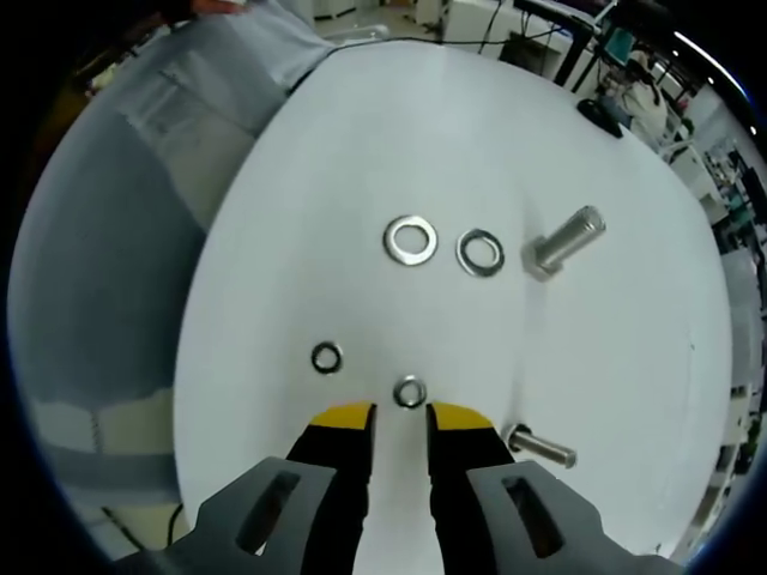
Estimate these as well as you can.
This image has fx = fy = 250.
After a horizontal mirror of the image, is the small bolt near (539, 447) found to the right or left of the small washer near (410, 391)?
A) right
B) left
B
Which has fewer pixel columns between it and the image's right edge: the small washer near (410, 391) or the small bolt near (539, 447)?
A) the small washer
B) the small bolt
B
